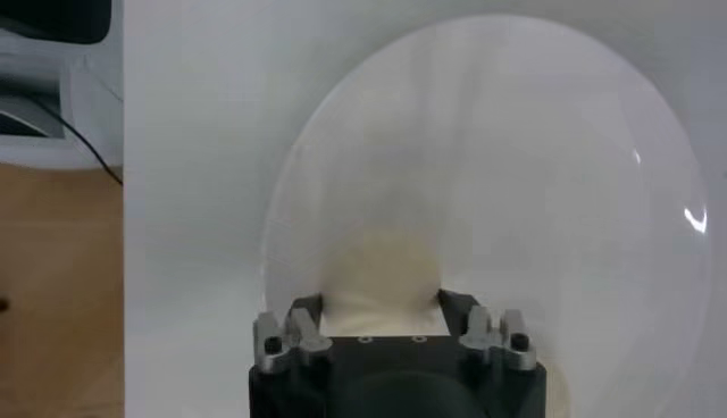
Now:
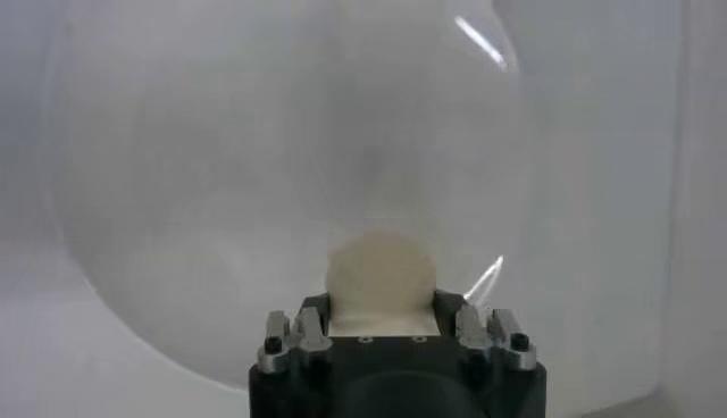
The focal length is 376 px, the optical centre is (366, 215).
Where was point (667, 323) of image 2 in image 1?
out of view
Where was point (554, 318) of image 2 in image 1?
out of view
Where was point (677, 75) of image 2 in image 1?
out of view
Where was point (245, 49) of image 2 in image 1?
[437, 156]
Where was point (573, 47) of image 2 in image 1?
out of view
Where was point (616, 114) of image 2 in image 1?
out of view
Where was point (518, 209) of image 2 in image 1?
[684, 319]
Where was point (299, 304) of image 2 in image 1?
hidden
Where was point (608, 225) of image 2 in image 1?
out of view
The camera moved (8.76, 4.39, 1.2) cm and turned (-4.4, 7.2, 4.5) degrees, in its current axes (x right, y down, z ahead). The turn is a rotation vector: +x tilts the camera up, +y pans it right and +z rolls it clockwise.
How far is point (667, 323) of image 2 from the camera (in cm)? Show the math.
Same point in image 1: out of view, so can't triangulate
Depth ≈ 38.8 cm
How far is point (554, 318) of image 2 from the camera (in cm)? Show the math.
Same point in image 1: out of view, so can't triangulate
Depth ≈ 34.1 cm
